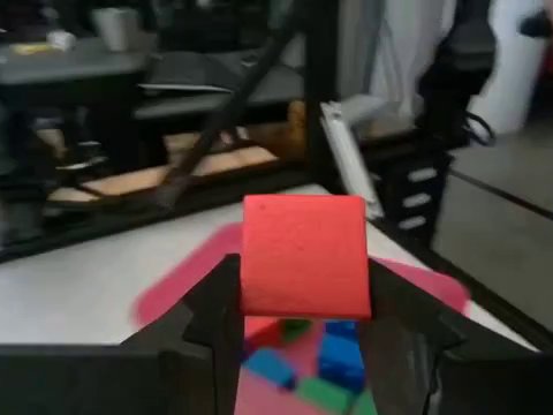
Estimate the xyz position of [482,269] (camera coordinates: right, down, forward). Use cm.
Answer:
(86.5, 26.1, 162.4)

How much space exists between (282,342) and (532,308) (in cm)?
150.6

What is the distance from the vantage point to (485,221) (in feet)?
6.392

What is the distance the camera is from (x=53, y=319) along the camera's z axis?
0.309 metres

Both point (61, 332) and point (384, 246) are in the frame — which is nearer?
point (61, 332)

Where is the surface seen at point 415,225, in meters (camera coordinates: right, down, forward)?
(0.227, 0.030, 0.629)

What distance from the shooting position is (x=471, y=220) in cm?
195.0

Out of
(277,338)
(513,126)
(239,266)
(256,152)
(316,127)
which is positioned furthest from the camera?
(513,126)

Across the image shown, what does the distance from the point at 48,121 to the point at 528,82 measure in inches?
122.90

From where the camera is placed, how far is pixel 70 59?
67.9cm

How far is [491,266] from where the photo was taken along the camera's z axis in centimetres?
163.9

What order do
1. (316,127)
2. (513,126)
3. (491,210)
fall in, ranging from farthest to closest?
1. (513,126)
2. (491,210)
3. (316,127)

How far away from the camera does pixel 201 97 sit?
2.287ft

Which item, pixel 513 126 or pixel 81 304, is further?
pixel 513 126

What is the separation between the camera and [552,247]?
175.0 centimetres

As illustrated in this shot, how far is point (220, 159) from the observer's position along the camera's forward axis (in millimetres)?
600

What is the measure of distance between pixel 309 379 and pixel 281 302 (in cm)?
15.6

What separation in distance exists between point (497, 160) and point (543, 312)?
1455mm

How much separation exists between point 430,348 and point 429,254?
0.346 meters

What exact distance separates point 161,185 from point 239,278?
14.34 inches

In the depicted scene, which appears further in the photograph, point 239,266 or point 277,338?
point 277,338

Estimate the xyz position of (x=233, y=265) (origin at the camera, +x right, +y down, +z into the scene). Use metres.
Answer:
(-0.012, 0.015, 0.098)

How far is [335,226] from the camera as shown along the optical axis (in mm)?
89
